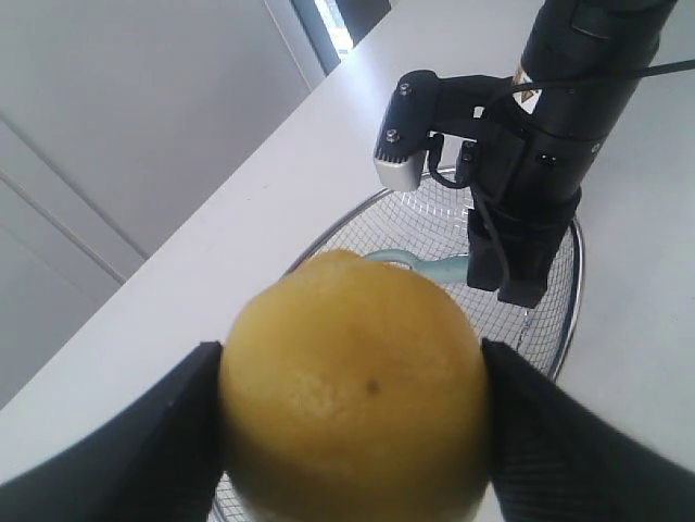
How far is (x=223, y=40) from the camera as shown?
1.125m

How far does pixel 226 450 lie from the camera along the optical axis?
0.100m

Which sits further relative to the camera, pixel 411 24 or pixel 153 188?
pixel 153 188

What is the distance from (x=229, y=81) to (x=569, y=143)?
1.009 m

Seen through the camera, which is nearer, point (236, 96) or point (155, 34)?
point (155, 34)

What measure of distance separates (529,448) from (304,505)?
38 millimetres

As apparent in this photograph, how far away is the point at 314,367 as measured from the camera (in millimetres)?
91

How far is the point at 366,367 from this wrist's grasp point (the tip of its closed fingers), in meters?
0.030

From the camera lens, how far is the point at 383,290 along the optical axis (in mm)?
103

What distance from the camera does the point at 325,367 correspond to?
91mm

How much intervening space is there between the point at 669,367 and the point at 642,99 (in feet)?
0.880

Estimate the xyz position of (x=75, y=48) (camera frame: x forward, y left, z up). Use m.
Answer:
(0.913, 0.456, 0.318)

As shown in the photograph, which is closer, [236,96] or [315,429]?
[315,429]

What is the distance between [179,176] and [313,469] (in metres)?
1.104

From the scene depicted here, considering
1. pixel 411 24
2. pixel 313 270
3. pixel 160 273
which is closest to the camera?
pixel 313 270

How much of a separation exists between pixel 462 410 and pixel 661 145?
1.419 feet

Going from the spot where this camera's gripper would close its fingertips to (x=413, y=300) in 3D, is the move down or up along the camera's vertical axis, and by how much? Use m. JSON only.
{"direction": "up", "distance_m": 0.020}

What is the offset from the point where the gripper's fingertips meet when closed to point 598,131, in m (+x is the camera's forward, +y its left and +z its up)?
(0.143, -0.122, 0.083)

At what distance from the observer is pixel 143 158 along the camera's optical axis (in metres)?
1.053

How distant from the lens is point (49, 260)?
0.975 metres

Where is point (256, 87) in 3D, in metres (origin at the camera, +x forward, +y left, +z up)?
(1.224, 0.202, 0.341)

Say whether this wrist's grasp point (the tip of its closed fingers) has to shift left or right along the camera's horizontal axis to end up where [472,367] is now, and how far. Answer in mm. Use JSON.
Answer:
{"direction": "right", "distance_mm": 22}

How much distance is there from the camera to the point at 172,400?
89mm

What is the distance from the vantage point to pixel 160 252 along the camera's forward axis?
650mm

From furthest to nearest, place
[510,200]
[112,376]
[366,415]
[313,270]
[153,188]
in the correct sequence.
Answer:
[153,188] → [112,376] → [510,200] → [313,270] → [366,415]

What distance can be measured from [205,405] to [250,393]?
0.034 ft

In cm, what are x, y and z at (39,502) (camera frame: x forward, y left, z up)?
(6.2, 3.5, -3.1)
